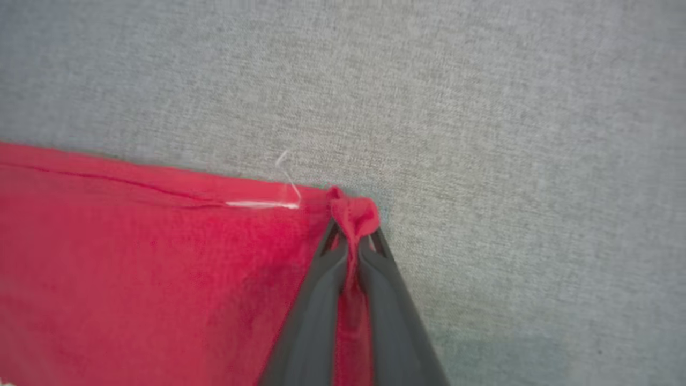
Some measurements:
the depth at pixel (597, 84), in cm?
roughly 11.0 centimetres
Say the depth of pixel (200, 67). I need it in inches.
roughly 4.5 inches
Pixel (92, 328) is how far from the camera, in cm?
roughly 10.5 centimetres
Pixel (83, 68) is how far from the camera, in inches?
roughly 4.6 inches
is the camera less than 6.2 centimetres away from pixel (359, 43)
no
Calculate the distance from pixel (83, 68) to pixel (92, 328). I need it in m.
roughly 0.118 metres
